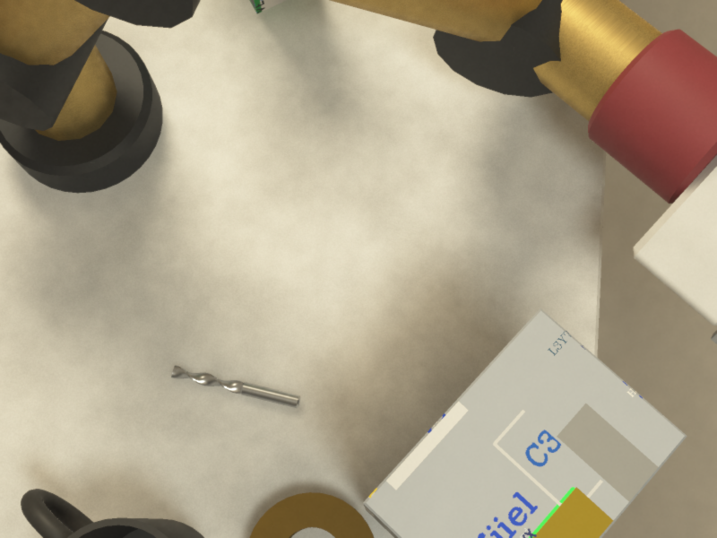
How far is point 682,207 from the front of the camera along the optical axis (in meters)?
0.42

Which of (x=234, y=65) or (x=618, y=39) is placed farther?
(x=234, y=65)

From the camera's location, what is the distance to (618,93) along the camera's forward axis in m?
0.42

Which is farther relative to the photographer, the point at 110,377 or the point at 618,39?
the point at 110,377

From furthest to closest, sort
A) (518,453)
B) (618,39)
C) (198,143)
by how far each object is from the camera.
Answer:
(198,143) > (618,39) > (518,453)

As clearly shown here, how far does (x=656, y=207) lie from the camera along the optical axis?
4.382 ft

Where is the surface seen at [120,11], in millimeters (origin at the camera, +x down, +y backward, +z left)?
(-79, -284, 73)

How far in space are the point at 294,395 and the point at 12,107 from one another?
20.0cm

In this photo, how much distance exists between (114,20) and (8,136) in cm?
10.6

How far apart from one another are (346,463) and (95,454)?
133 mm

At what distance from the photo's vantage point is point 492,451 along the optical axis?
0.32 m

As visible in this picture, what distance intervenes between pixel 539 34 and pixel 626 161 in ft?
0.24

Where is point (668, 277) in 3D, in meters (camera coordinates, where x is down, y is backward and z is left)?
(0.004, -0.423, -0.141)

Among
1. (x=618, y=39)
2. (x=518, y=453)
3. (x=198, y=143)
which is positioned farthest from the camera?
(x=198, y=143)

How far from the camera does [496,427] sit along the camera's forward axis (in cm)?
32.1

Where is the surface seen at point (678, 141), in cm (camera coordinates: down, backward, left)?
(-5.7, -41.2, -14.2)

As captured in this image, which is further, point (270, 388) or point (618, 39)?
point (270, 388)

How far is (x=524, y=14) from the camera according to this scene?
1.404 feet

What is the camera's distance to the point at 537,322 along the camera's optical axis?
330mm

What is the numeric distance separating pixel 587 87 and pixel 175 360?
0.26 m

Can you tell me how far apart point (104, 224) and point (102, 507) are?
0.16 meters

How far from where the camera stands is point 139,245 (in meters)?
0.52

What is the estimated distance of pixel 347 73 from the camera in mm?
549
